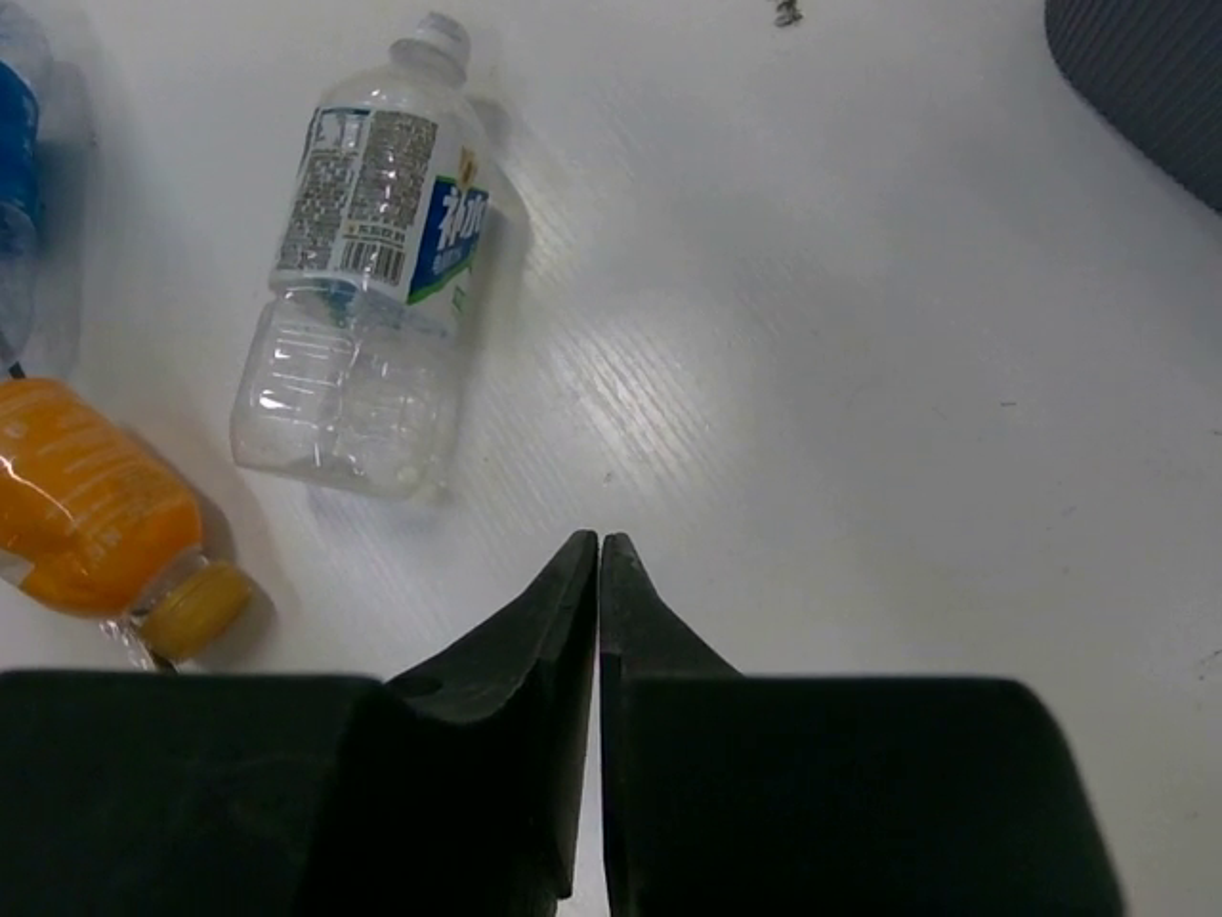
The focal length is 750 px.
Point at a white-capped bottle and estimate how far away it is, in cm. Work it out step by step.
Location: (346, 405)
Edge pixels: (287, 225), (471, 275)
Apparent size = sqrt((471 - 287)^2 + (275 - 225)^2) = 191 px
Actual size: about 7.0 cm
Depth = focal length * actual size / apparent size = 750 * 7.0 / 191 = 27.5 cm
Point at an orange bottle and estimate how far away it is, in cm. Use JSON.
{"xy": [100, 524], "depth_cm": 26.7}
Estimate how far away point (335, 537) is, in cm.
31.4
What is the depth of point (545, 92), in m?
0.339
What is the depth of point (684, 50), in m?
0.335
